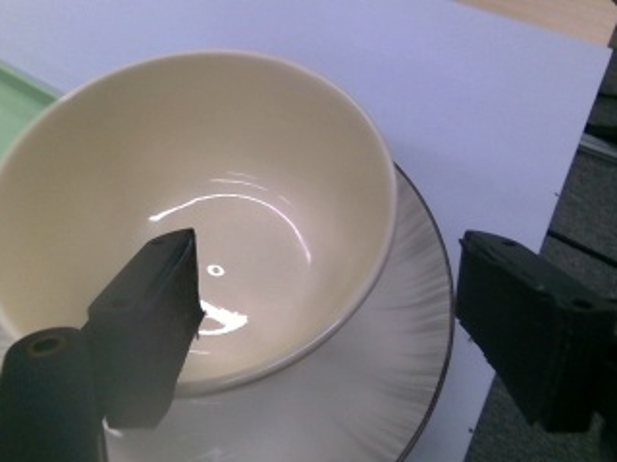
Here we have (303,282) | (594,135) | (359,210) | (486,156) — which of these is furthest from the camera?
(594,135)

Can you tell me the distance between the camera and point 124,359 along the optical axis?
0.067 m

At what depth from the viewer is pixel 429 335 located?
0.157 metres

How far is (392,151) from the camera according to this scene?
0.736 feet

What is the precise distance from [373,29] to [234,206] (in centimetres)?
16.6

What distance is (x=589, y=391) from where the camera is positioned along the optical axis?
7.1 cm

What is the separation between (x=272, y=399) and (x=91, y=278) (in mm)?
81

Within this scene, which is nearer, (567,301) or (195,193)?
(567,301)

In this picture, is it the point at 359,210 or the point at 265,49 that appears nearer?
the point at 359,210

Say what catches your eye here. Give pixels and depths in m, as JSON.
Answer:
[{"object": "cream bowl", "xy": [182, 205], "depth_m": 0.181}]

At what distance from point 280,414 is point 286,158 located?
10.0cm

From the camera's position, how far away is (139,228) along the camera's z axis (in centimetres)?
17.3

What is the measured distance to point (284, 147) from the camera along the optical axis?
0.559 ft

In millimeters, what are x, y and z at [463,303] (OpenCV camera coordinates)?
(36, 17, 98)

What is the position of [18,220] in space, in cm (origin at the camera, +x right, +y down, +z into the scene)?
(-8.9, -0.3, 12.5)

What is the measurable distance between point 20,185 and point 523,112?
0.245m

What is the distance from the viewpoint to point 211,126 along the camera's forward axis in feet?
0.555

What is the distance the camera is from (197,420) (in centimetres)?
15.4
